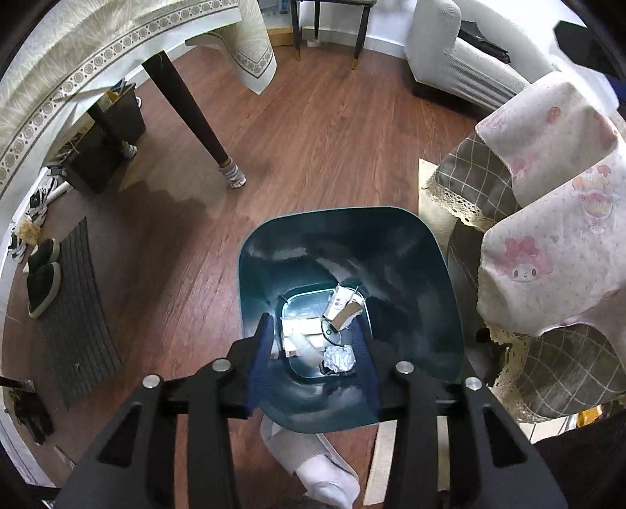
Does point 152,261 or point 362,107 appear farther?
point 362,107

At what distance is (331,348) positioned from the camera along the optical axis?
44.1 cm

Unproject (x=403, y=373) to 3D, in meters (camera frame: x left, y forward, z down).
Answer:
(-0.032, 0.072, 0.039)

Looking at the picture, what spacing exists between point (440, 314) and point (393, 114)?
32.57 inches

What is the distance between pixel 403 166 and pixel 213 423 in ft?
2.493

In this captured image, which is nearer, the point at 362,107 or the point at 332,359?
the point at 332,359

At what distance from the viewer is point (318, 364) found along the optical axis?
1.451 ft

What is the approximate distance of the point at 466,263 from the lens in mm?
370

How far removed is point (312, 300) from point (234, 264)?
0.195 meters

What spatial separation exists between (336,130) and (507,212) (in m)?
0.615

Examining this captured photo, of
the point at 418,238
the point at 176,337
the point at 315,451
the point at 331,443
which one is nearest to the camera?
the point at 418,238

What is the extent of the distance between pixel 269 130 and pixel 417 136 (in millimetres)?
521

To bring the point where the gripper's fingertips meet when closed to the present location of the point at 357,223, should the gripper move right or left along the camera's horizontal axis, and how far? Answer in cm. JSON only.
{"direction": "right", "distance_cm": 5.7}

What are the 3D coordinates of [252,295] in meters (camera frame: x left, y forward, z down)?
(0.067, 0.264, 0.040)

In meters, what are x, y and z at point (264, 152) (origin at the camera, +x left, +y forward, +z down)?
(0.139, 0.660, -0.320)

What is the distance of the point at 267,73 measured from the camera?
30.8 cm

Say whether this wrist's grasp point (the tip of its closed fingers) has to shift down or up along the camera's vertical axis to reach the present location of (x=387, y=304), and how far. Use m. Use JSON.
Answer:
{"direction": "down", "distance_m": 0.043}

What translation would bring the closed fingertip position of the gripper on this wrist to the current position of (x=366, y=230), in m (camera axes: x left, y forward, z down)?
(-0.072, 0.177, -0.072)

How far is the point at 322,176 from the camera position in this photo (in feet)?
2.072

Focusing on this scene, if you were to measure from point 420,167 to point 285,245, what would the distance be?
22.94 inches

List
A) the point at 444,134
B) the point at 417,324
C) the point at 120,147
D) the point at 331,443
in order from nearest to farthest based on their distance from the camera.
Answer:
the point at 417,324, the point at 331,443, the point at 120,147, the point at 444,134

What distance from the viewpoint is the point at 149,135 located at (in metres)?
0.710

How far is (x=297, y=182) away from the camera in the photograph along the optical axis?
62.1cm

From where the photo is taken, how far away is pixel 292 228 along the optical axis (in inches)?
10.87

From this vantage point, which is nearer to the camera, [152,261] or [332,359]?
[332,359]

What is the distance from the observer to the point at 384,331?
420 mm

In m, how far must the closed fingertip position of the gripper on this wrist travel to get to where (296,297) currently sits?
0.372
